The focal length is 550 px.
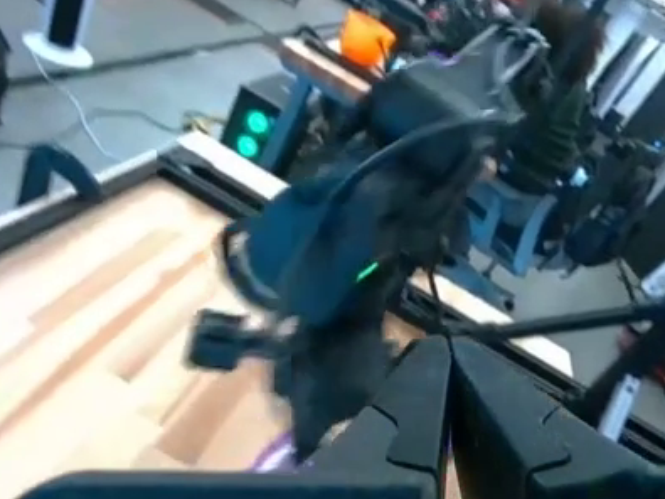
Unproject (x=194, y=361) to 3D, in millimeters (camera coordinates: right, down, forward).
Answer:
(-83, 69, 345)

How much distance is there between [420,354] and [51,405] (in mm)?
473

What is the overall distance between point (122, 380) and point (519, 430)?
51.9 centimetres

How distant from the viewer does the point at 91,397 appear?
0.501 metres

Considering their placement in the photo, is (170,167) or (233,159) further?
(233,159)

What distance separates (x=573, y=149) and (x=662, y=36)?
3616 mm

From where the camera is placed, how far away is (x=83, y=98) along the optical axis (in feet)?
9.017

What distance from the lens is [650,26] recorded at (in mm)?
4414

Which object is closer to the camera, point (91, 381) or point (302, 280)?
point (302, 280)

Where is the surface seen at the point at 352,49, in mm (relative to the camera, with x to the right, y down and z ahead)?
(78, -700, 1946)

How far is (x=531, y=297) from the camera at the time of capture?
298.1cm

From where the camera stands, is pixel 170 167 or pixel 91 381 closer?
pixel 91 381

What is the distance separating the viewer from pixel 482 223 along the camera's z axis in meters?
2.223

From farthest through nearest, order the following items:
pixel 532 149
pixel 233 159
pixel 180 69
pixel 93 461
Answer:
1. pixel 180 69
2. pixel 532 149
3. pixel 233 159
4. pixel 93 461

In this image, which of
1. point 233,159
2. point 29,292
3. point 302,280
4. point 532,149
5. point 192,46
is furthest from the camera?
point 192,46

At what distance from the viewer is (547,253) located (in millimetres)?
2194

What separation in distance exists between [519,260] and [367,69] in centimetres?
95.1

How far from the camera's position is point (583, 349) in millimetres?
2700

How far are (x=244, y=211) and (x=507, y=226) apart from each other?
1582 mm

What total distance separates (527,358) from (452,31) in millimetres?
1262

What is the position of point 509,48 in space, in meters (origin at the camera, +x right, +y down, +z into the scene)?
(0.142, -0.162, 0.428)

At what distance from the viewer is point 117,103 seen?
2876mm

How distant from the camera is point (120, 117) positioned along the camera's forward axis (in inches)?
109.06
